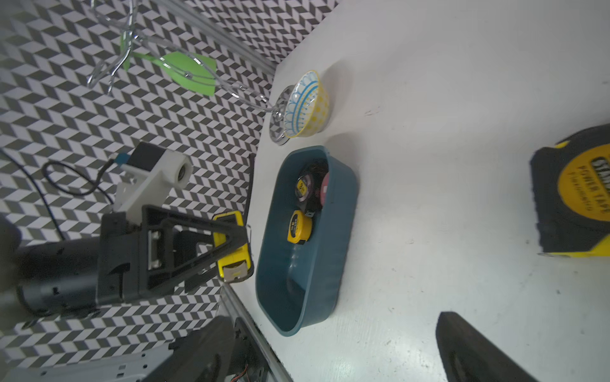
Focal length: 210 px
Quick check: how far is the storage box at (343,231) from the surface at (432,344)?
I get 138 mm.
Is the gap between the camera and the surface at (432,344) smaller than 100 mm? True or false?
false
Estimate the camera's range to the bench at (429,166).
About 226 mm from the camera.
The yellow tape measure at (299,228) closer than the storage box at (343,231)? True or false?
false
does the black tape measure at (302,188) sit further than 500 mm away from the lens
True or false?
false
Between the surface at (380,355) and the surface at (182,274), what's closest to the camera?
The surface at (182,274) is nearer.
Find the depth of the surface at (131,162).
Estimated at 214 mm.
